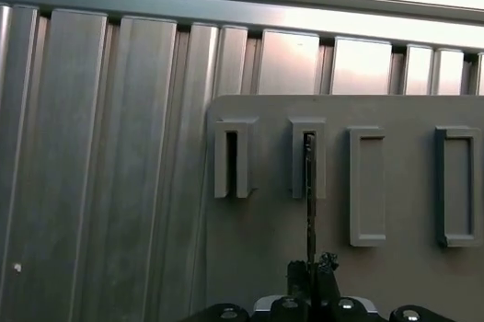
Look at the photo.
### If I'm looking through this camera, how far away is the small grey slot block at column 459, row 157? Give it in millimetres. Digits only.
181

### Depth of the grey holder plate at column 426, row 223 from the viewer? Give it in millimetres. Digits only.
189

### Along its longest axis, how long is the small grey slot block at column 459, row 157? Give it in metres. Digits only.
0.059

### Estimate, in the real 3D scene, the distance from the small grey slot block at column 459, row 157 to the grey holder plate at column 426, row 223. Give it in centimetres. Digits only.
3.8

